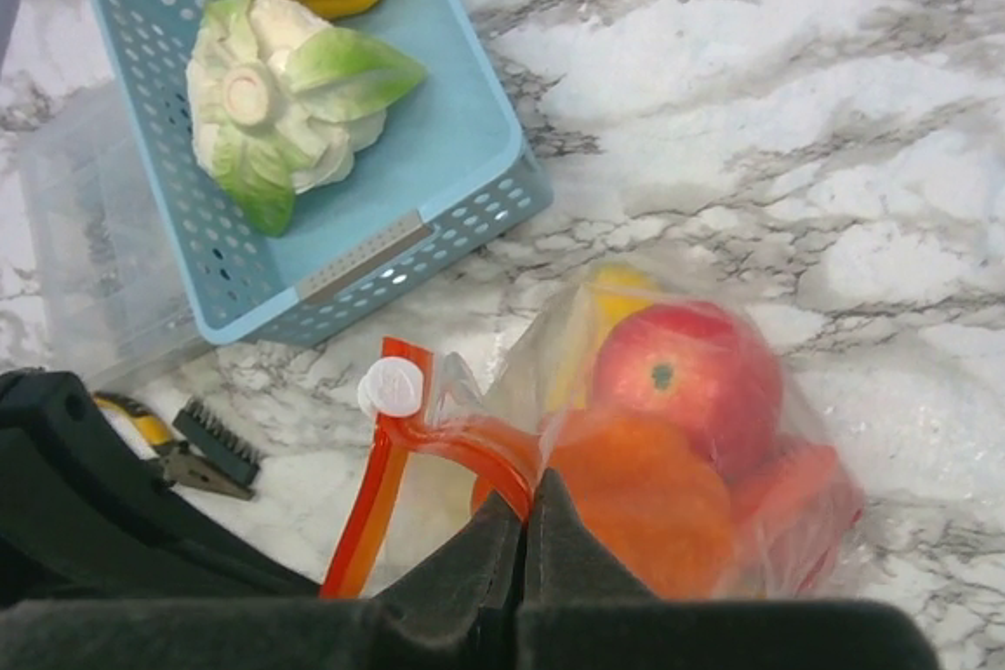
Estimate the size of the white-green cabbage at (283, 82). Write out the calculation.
Real size ≈ 11.5 cm
Edge pixels: (212, 176), (329, 23)
Size in pixels = √((329 − 212)² + (176 − 23)²) = 193 px
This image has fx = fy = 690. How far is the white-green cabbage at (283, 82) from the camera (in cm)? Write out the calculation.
Depth = focal length × real size ÷ size in pixels = 690 × 11.5 ÷ 193 = 41.1 cm
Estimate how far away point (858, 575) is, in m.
0.34
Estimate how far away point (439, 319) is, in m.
0.42
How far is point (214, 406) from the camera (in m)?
0.47
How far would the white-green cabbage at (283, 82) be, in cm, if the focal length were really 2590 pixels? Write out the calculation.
Depth = focal length × real size ÷ size in pixels = 2590 × 11.5 ÷ 193 = 154.3 cm
